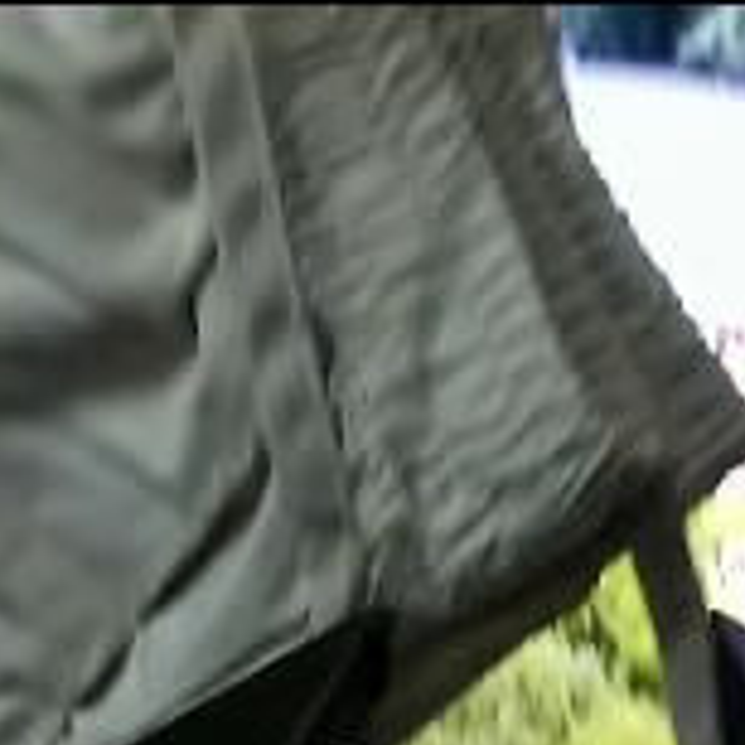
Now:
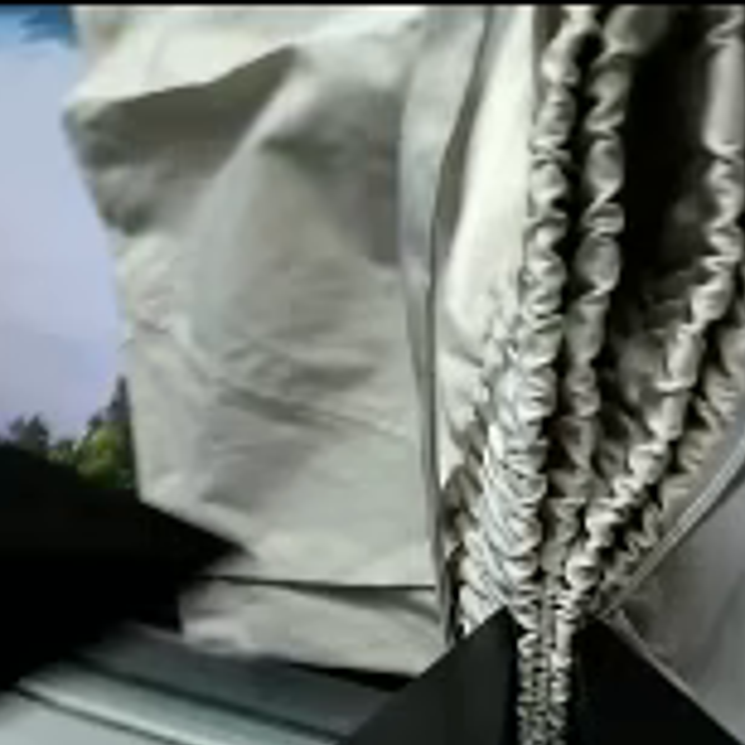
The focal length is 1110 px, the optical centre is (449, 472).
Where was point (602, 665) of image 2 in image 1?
on the gripper
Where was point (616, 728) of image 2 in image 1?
on the gripper
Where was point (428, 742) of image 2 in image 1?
on the gripper
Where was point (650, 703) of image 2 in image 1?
on the gripper
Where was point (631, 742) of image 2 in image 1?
on the gripper
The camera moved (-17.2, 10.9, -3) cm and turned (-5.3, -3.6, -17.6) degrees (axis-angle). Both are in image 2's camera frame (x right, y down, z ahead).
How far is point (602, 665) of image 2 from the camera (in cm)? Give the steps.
Same point in image 1: it moves with the camera, so can't triangulate
Depth by eye ≈ 14.0 cm
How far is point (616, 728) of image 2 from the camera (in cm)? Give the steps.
Same point in image 1: it moves with the camera, so can't triangulate
Depth by eye ≈ 12.3 cm
